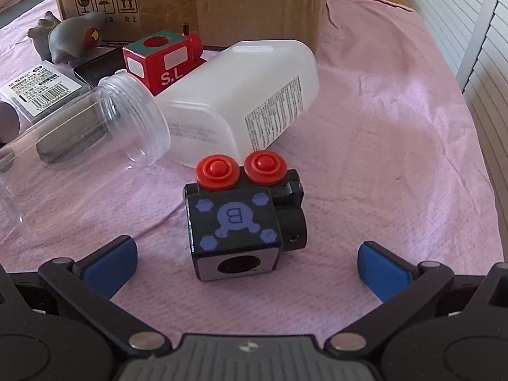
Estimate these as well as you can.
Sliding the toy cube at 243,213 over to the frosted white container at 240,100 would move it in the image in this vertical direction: up.
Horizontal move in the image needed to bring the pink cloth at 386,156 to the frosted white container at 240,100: left.
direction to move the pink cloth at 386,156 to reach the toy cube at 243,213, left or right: left
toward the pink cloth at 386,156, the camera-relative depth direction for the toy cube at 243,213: farther
